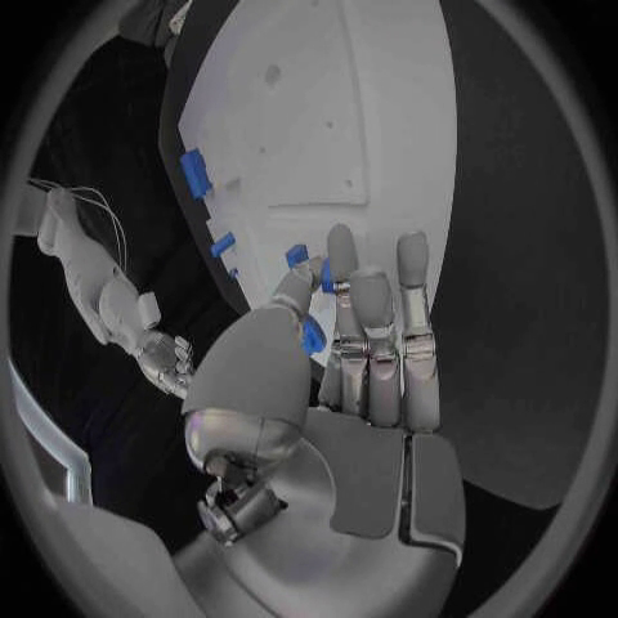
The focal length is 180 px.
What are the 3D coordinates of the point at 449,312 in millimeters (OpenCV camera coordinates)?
(97, 2, 97)

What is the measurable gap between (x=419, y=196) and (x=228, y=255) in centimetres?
31.1

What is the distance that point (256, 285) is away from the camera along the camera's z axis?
29.7cm

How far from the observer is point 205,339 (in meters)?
1.111

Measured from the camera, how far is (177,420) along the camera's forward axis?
763 mm

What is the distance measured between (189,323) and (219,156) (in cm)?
141.0

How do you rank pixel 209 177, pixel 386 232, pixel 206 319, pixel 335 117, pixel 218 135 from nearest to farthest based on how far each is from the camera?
pixel 335 117 → pixel 386 232 → pixel 218 135 → pixel 209 177 → pixel 206 319

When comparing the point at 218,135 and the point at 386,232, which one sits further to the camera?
the point at 218,135

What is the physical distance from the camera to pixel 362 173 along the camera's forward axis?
0.087 metres

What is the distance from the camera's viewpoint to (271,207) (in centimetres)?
16.6

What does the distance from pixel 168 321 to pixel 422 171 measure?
1.523 metres

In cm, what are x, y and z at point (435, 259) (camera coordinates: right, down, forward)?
(7.8, -2.5, 8.9)

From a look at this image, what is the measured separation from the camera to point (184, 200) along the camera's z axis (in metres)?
0.415

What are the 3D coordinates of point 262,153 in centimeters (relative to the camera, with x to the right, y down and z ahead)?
(-4.2, -10.9, 12.5)

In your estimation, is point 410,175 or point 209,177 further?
point 209,177

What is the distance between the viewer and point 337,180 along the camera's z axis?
0.323 feet

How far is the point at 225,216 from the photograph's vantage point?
9.71 inches

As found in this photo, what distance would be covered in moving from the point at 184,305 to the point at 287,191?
1397mm

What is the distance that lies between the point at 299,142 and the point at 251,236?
0.142m

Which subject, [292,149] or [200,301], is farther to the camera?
[200,301]

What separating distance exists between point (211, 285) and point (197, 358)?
0.509 meters

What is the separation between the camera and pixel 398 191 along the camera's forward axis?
85 millimetres

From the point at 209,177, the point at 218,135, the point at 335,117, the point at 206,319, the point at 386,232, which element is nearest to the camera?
the point at 335,117
